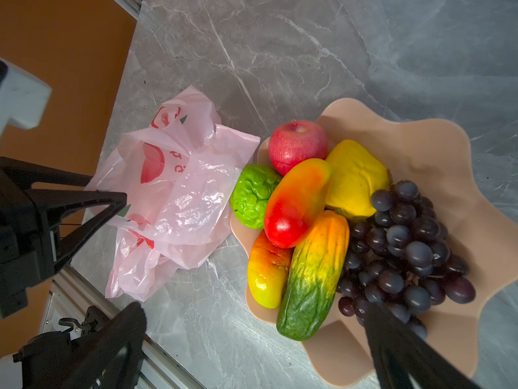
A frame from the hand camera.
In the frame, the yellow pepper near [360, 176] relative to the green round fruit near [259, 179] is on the right.
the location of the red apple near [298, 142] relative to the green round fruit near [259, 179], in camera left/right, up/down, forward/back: 3.7 cm to the right, 3.3 cm up and 1.1 cm back
